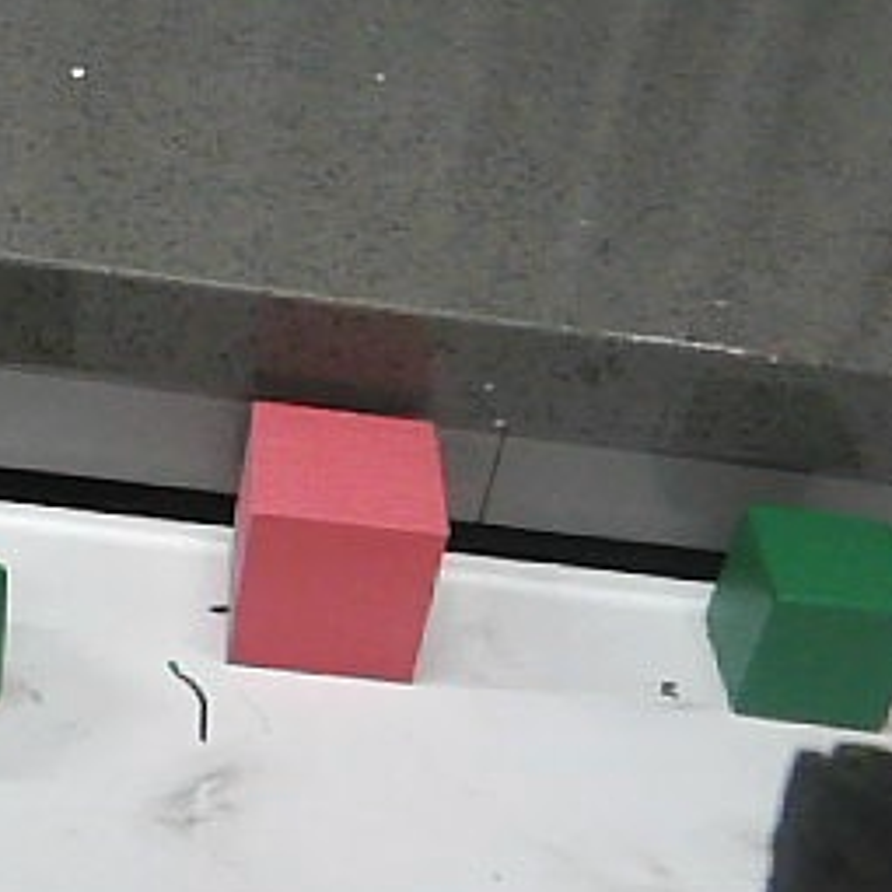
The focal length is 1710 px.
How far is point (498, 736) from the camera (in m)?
0.523
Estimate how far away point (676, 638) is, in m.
0.574
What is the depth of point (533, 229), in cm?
60.1
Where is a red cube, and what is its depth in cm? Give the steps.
Location: (341, 494)
Endpoints: (325, 673), (354, 412)
Apparent span = √((354 − 325)² + (673 − 412)²) = 263 px
Actual span ≈ 8.3 cm
Distance = focal length × actual span ÷ apparent span = 1710 × 8.3 ÷ 263 = 54.0 cm
